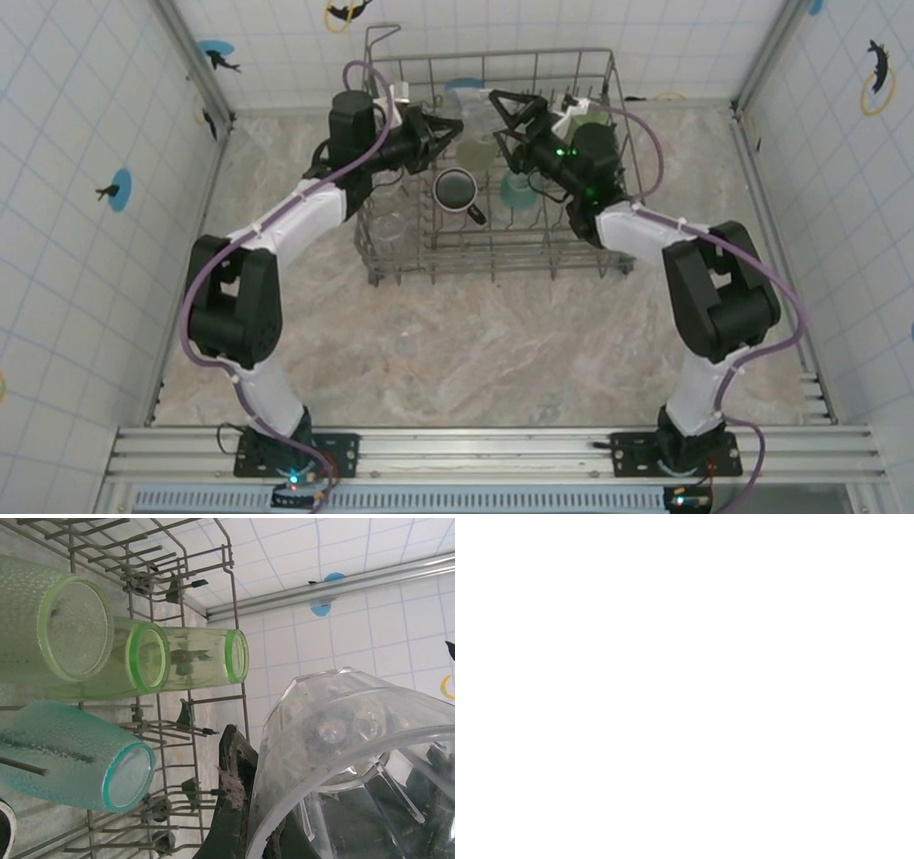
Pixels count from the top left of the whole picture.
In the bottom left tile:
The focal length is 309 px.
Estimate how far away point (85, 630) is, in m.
0.173
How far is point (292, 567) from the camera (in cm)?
62.8
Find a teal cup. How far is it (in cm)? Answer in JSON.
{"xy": [95, 757], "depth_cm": 21.3}
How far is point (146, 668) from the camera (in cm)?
26.8
